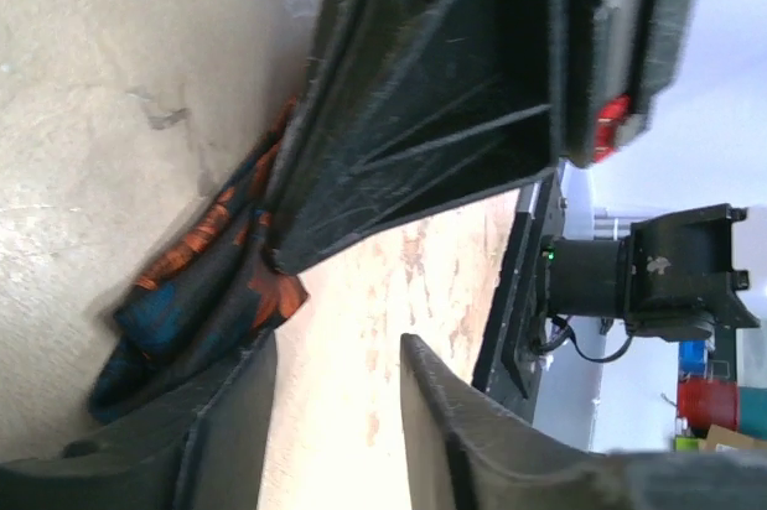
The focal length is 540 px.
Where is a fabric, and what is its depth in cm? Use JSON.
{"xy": [211, 295], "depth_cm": 13.1}
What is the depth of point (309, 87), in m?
0.126
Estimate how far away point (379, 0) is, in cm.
10.5
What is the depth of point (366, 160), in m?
0.127
